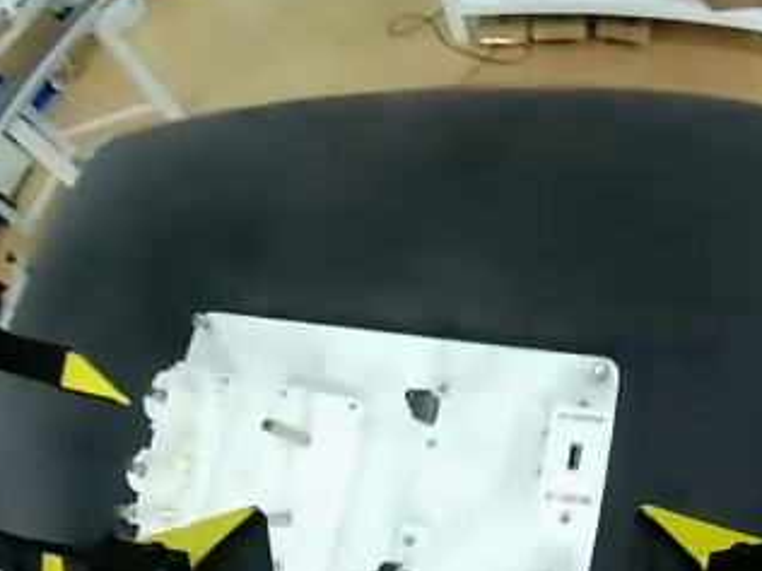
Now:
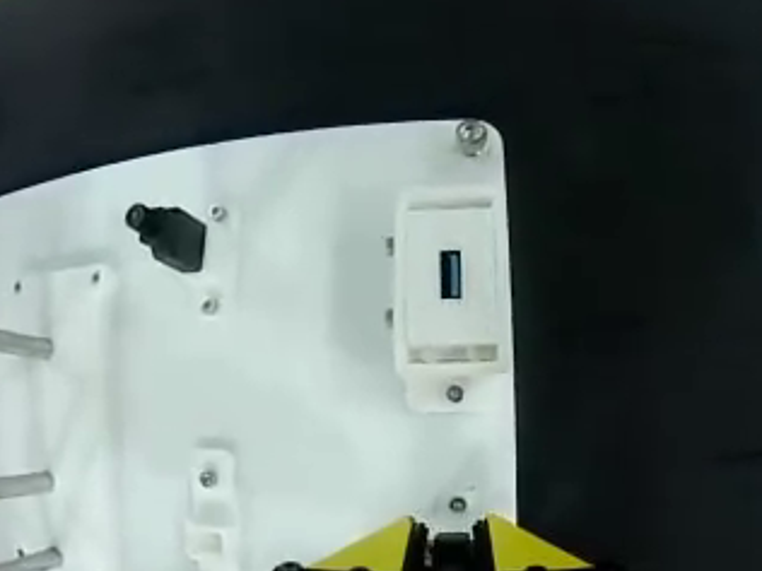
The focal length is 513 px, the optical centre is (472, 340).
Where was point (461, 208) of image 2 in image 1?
[588, 420]
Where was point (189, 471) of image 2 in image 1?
[397, 534]
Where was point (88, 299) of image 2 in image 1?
[343, 418]
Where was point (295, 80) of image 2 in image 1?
[495, 305]
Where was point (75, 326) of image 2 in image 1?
[330, 432]
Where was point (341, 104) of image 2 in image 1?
[524, 331]
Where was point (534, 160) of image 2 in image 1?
[637, 389]
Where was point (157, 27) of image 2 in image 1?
[394, 226]
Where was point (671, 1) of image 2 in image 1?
[748, 267]
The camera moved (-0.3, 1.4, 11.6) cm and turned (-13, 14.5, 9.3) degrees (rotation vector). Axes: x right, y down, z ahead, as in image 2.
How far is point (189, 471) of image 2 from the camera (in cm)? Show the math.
In image 1: (397, 534)
Lens distortion: too large to triangulate
Estimated depth ≈ 13.8 cm
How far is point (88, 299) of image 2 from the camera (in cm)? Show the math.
In image 1: (343, 418)
Lens distortion: too large to triangulate
Estimated depth ≈ 14.4 cm
